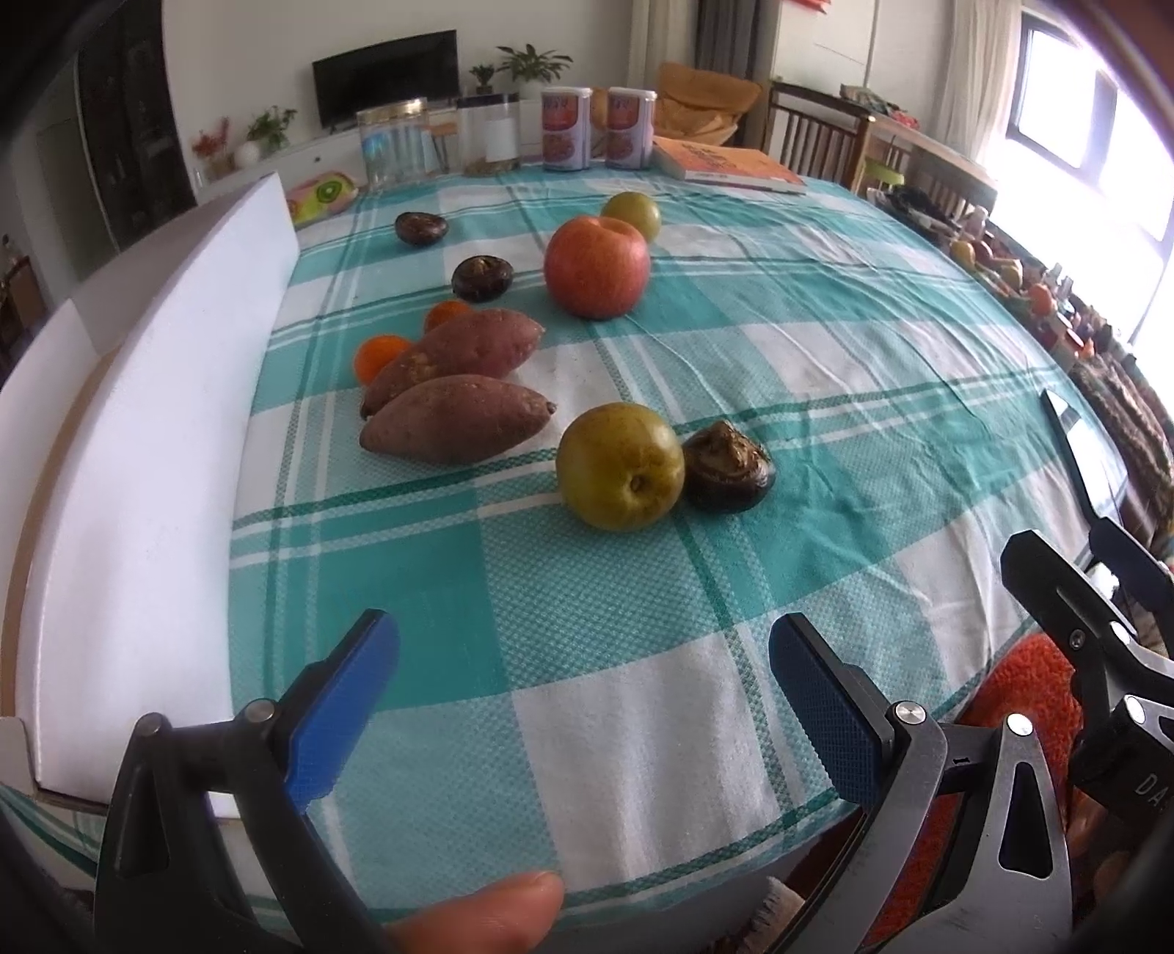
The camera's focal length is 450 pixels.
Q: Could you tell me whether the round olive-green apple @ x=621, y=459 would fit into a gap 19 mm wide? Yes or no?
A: no
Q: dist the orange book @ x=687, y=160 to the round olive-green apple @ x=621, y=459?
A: about 546 mm
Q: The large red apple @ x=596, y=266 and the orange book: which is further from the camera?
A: the orange book
